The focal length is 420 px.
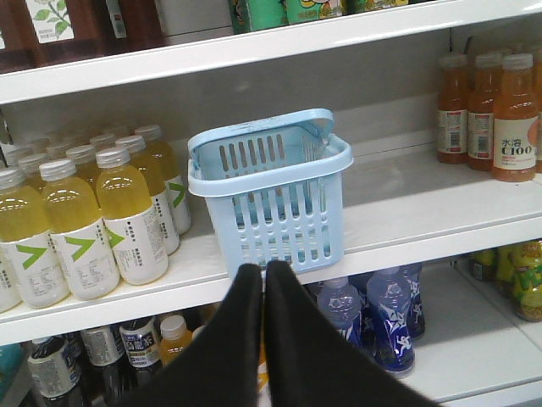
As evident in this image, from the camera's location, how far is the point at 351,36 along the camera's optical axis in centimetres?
46.7

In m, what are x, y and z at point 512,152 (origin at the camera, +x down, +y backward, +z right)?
(-0.054, -0.667, 0.398)

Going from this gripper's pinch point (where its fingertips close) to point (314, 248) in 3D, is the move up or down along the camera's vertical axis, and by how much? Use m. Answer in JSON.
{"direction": "down", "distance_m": 0.047}

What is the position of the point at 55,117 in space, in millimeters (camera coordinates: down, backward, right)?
(-131, -806, -393)

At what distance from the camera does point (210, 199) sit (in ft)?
1.540

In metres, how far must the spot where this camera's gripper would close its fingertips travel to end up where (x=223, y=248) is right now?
0.393

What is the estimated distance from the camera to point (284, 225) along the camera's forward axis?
498mm

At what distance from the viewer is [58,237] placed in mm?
517

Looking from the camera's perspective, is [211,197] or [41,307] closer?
[211,197]

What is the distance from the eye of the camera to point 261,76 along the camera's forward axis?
0.821 m

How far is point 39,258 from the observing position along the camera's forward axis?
53.1 cm

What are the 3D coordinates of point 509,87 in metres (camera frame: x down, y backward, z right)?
(-0.151, -0.647, 0.381)

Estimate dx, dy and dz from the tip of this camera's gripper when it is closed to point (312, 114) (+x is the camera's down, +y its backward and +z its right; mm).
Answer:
(-110, -350, 58)

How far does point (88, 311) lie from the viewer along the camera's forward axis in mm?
546

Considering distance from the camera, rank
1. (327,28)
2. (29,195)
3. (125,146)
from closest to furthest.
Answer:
(327,28) → (29,195) → (125,146)

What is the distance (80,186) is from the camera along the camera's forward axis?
0.527 metres

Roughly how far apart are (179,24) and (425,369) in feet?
2.472

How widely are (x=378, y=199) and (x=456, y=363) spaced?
1.053 feet

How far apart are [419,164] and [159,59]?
1.875 feet

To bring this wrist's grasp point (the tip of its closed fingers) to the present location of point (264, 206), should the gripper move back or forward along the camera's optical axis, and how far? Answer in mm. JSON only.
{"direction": "forward", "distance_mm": 364}

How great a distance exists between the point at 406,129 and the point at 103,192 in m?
0.627

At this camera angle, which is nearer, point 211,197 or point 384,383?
point 384,383

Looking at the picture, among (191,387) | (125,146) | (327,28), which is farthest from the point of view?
(125,146)

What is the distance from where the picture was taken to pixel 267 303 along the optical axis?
3.92 inches

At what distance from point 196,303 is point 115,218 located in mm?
153

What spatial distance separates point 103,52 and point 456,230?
1.726ft

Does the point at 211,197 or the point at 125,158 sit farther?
the point at 125,158
